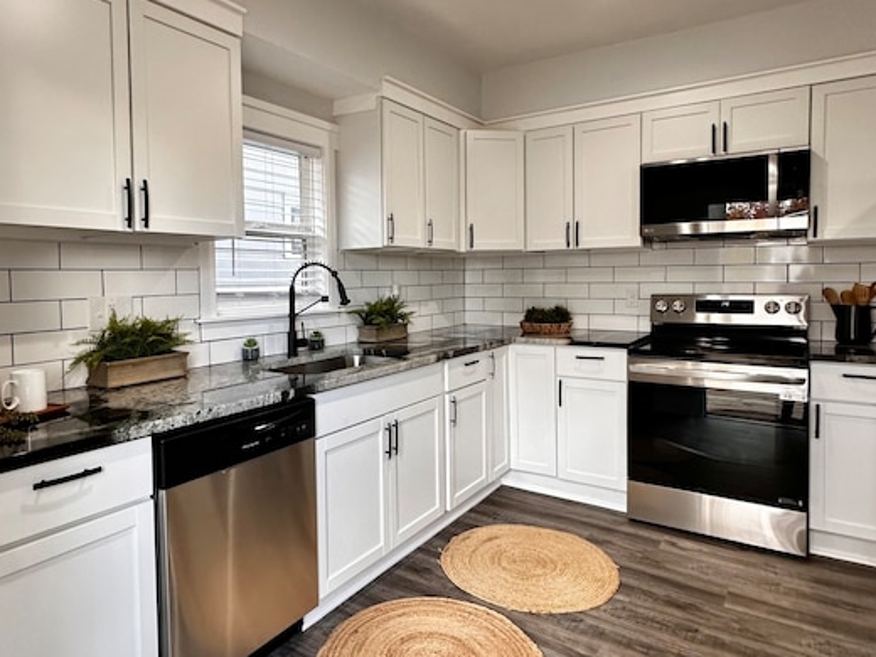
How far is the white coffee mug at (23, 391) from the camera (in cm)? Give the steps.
Endpoints: (0, 391), (47, 391)
Actual size ≈ 14.4 cm
Size in pixels = 47 - 0 = 47 px
Focal length ≈ 590 px
Distance from the camera = focal length * actual size / size in pixels = 590 * 14.4 / 47 = 180.8 cm
